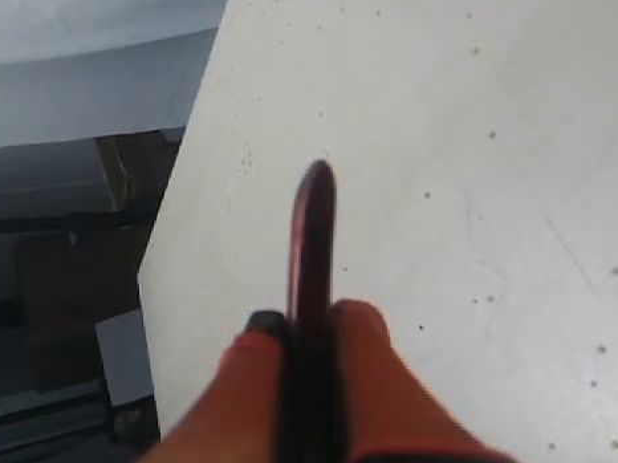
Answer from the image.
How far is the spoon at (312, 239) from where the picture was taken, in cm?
roughly 10.3cm
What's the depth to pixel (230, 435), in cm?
roughly 8.0cm
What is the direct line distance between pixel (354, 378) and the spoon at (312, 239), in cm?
roughly 2.2cm
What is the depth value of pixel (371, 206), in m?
roughly 0.236m
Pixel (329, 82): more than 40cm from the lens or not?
no
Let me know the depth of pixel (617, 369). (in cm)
roughly 14.4cm
